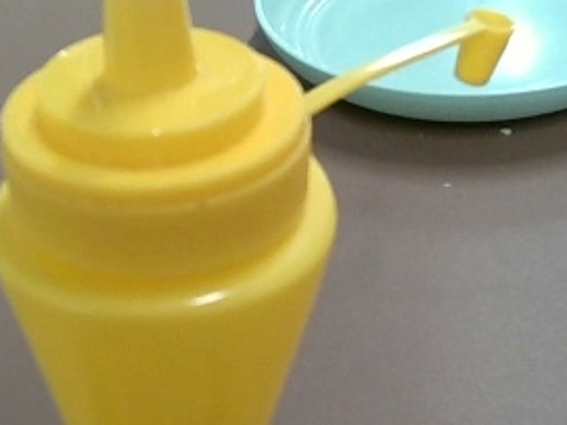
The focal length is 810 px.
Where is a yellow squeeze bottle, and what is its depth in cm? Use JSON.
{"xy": [162, 220], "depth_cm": 8.2}
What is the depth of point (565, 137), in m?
0.319
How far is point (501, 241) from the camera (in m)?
0.283
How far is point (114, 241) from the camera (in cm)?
8.2
